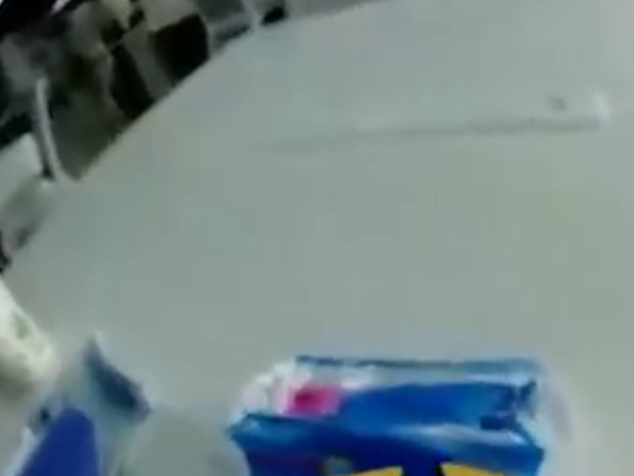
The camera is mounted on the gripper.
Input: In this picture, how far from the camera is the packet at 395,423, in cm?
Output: 16.9cm.
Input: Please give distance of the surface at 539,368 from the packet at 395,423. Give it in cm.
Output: 7.2cm.
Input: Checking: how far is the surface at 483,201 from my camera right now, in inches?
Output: 11.1in.
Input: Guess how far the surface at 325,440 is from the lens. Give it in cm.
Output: 17.0cm.
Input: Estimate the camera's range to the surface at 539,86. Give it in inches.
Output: 14.5in.
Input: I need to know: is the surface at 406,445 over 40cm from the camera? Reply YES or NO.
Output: NO.
